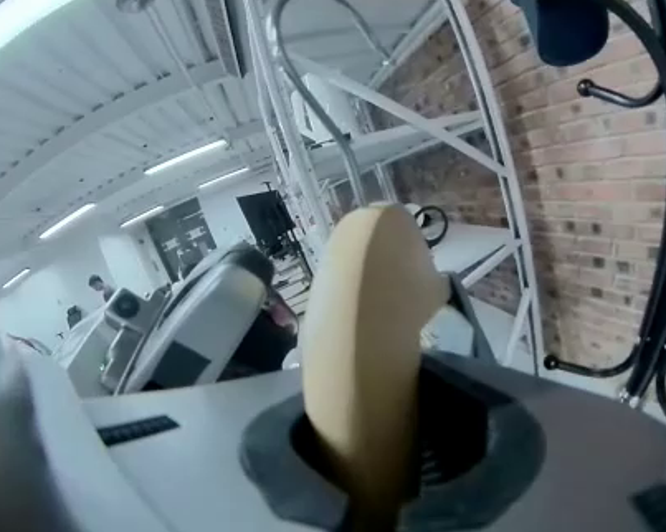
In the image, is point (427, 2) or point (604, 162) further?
point (427, 2)

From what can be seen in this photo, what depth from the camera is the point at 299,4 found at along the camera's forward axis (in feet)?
1.403

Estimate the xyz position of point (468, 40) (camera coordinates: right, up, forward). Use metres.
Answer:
(0.345, 0.632, 0.449)

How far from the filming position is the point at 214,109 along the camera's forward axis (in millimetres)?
2871

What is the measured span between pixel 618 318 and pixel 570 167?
517 mm

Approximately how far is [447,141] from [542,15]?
461mm

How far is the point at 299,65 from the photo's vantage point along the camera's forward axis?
1.415ft

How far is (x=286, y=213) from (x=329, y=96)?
3.497 m

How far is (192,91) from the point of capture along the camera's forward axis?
1.939m

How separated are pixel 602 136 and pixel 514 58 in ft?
1.122

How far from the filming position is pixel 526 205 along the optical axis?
655 mm

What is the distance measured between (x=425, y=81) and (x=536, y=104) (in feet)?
1.773

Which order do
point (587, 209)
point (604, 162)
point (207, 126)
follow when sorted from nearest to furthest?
1. point (604, 162)
2. point (587, 209)
3. point (207, 126)

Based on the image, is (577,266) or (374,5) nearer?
(374,5)

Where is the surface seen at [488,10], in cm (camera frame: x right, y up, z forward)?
(40.9, 74.9, 39.7)

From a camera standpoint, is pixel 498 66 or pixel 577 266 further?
pixel 577 266

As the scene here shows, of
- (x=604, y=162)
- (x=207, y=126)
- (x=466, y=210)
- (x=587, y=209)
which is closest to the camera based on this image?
(x=604, y=162)

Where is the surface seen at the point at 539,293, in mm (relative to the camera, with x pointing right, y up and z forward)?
(786, -141, 764)

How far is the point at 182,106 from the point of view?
2460 mm

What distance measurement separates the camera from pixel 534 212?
63.5cm

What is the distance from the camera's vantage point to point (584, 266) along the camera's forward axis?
0.531 metres

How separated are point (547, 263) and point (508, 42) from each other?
757 millimetres

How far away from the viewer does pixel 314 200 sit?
1.635 feet
